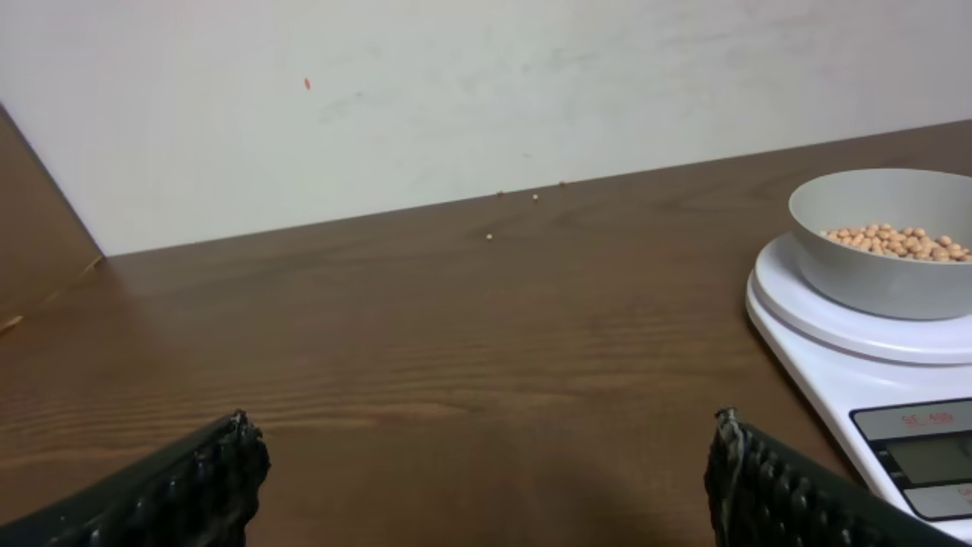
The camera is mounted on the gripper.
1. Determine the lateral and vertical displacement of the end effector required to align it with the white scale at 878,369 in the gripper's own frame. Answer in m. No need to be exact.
right: 0.21, then down: 0.09
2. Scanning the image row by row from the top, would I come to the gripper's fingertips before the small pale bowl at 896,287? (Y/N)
N.
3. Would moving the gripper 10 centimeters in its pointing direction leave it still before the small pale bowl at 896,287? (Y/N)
Y.
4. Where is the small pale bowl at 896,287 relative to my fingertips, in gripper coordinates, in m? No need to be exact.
right: 0.21, then down: 0.05, then forward: 0.16
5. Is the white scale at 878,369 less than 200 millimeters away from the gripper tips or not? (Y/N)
N.
